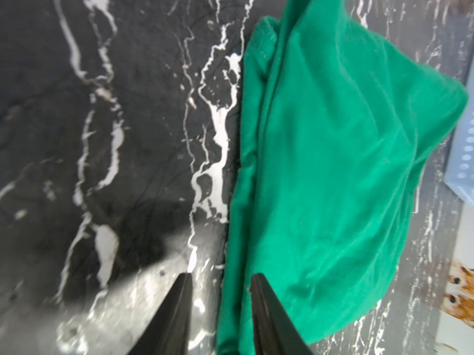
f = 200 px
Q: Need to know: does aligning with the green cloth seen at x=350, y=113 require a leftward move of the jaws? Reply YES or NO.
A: NO
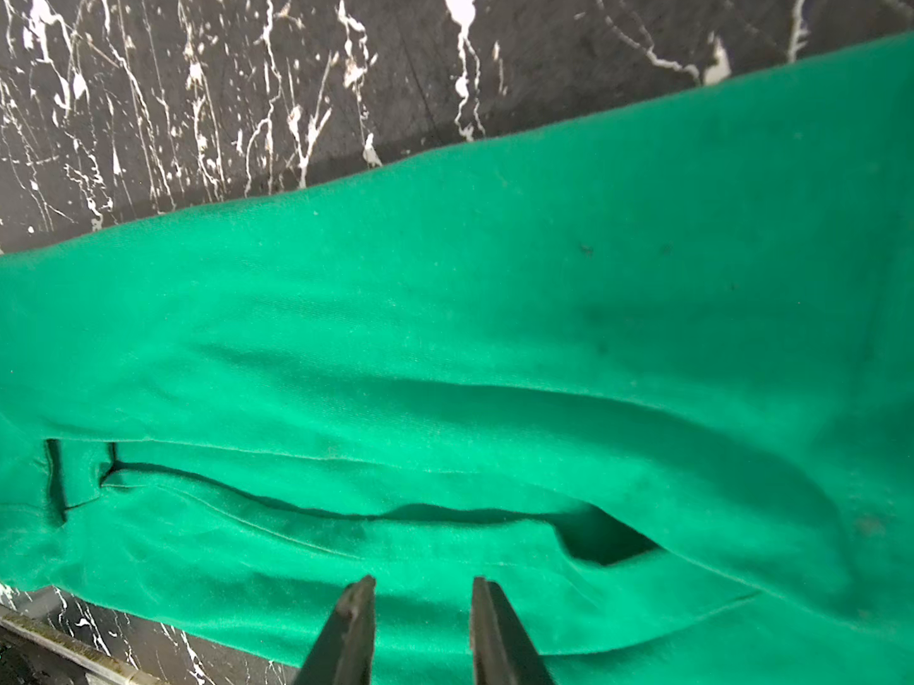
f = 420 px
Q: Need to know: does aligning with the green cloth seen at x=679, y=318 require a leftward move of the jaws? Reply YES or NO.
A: NO
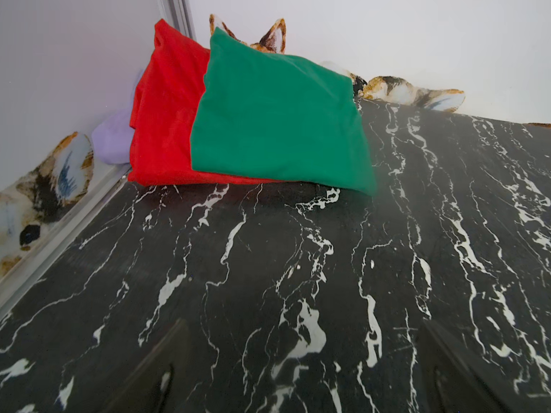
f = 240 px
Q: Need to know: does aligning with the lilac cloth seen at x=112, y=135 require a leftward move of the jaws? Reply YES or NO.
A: YES
